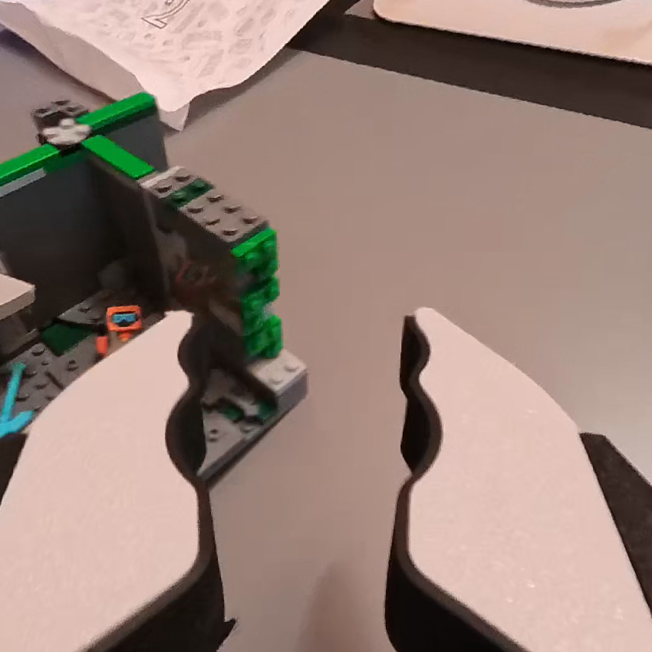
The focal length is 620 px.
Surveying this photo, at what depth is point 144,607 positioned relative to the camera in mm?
65

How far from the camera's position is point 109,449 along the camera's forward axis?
87 mm

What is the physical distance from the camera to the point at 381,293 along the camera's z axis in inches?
10.35

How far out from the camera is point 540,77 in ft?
1.126

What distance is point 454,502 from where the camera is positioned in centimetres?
8.0

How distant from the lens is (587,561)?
0.239 feet

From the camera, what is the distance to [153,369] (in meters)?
0.105

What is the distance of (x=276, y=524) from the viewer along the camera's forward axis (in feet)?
0.669
